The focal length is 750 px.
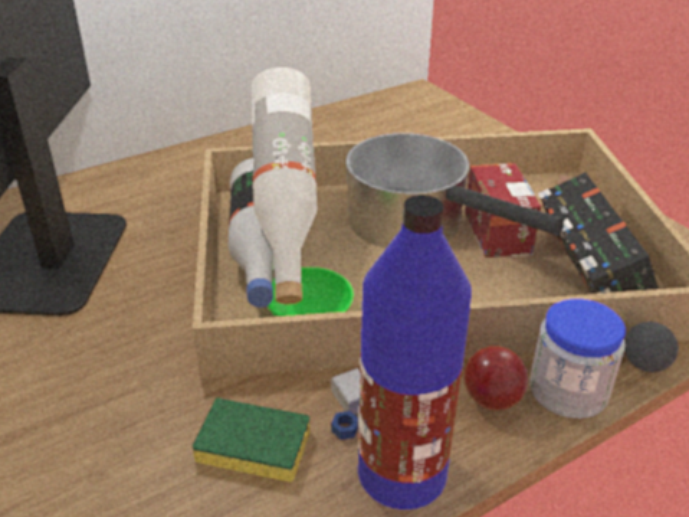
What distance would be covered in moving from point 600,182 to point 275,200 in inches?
21.32

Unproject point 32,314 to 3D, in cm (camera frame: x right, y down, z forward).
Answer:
(-38.6, 6.9, 91.9)

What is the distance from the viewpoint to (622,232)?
0.91 metres

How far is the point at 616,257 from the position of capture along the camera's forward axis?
0.89 m

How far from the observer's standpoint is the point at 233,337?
0.81m

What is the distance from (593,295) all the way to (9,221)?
81.5cm

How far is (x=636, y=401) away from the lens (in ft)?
2.68

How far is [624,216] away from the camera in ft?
3.49

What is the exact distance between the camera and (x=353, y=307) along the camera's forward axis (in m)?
0.93

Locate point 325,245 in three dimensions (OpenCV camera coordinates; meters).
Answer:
(-0.026, -0.018, 1.039)

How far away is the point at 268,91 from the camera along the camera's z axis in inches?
36.53

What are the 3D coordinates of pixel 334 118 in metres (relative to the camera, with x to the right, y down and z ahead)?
(-0.019, -0.256, 1.361)

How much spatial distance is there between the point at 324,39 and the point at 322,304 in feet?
1.98

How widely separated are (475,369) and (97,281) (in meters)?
0.50

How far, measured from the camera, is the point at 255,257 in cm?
89.1

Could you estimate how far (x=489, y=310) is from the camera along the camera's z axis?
829mm
